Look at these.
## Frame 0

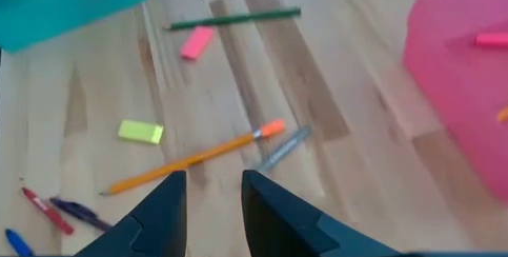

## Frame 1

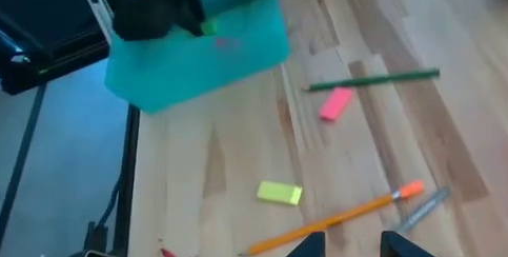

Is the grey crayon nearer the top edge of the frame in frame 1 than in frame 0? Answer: No
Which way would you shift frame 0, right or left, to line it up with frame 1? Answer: Right
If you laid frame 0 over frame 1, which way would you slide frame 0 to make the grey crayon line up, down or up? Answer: Down
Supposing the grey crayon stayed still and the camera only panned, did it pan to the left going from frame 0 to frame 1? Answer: Yes
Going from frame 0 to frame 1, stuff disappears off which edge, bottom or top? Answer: Bottom
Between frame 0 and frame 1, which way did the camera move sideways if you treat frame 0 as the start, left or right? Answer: Left
